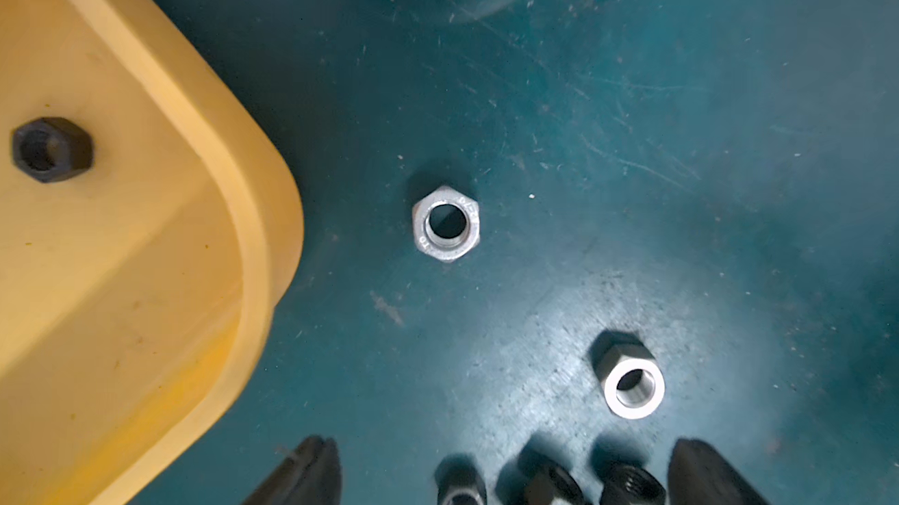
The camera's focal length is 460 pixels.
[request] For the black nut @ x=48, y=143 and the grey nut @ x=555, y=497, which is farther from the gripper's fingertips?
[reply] The black nut.
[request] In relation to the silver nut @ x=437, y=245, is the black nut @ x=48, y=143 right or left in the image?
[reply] Left.
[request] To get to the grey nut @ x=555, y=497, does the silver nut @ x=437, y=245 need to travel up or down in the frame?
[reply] Down.
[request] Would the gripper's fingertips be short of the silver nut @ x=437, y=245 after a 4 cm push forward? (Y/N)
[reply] Y.
